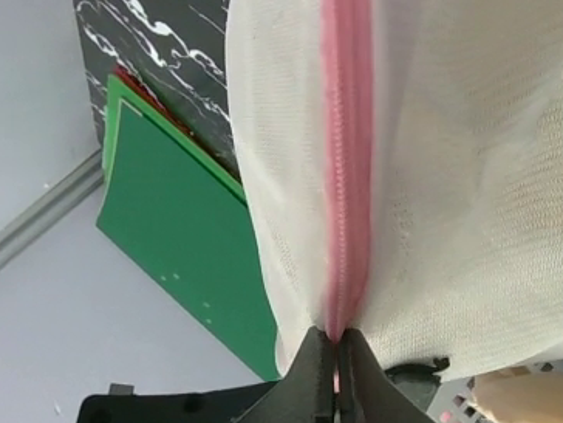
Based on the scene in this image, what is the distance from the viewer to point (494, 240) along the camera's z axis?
5.79 inches

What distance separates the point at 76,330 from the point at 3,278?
0.367 ft

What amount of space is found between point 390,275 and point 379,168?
27mm

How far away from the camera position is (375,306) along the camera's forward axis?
14.4 centimetres

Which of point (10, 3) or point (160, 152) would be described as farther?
point (160, 152)

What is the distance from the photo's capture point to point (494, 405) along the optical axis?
237mm

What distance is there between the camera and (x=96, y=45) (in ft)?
1.99

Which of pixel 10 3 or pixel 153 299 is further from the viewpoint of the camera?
pixel 153 299

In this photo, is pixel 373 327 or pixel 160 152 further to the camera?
pixel 160 152

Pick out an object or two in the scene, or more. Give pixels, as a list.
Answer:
- mesh (540, 118)

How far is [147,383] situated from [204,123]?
0.40 metres

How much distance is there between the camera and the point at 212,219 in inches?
25.50

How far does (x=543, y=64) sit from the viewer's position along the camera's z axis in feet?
0.46

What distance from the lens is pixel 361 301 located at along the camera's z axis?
0.14 meters

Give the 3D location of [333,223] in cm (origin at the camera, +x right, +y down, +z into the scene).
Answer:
(1.2, 0.3, 13.6)

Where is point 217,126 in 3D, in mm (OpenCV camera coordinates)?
(-54, -72, 540)

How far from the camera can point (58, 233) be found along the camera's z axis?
83.3cm

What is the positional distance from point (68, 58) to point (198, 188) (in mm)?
183
